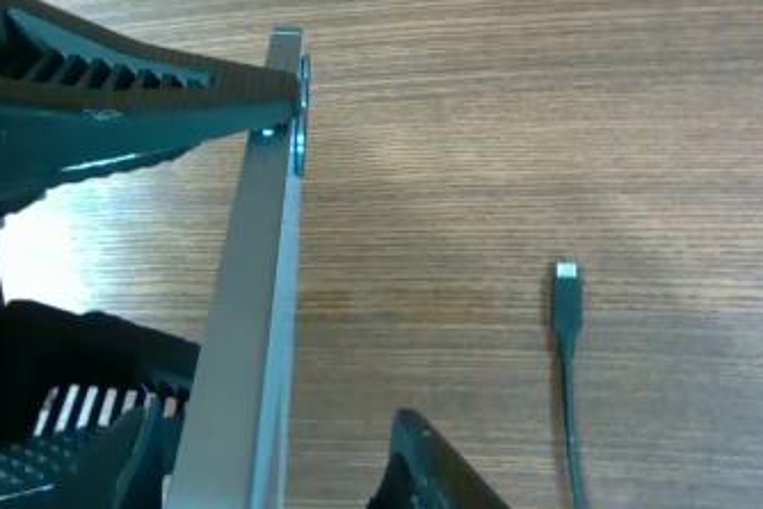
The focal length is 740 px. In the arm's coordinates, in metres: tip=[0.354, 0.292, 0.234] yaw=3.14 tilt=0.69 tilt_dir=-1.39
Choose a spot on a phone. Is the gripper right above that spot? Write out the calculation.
Phone: at (245, 311)
Where the gripper would land: (272, 443)
Error right in the picture ≈ -0.003 m
Error up in the picture ≈ 0.017 m
Picture right, in the arm's axes = (cos(yaw), sin(yaw)) = (cos(3.14), sin(3.14)) = (-1.000, 0.002)
Picture up, in the arm's axes = (-sin(yaw), cos(yaw)) = (-0.002, -1.000)
Move = error right · picture right + error up · picture up = -0.003 · (-1.000, 0.002) + 0.017 · (-0.002, -1.000) = (0.003, -0.017) m
Target = tip + move = (0.354, 0.292) + (0.003, -0.017) = (0.357, 0.275) m
Distance to move = √(0.003² + (-0.017)²) = 0.017 m
Lined up (within 0.02 m)? 0.017 < 0.02, so yes
